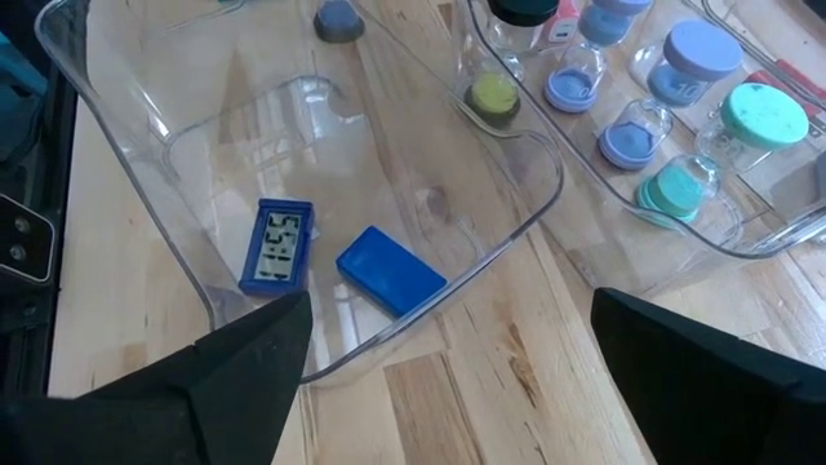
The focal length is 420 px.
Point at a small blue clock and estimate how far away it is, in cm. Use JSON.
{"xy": [274, 277], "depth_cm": 25.0}
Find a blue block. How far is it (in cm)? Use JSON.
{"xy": [377, 264], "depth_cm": 25.7}
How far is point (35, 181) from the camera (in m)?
0.272
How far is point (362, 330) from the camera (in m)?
0.257
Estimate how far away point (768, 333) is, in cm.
27.6
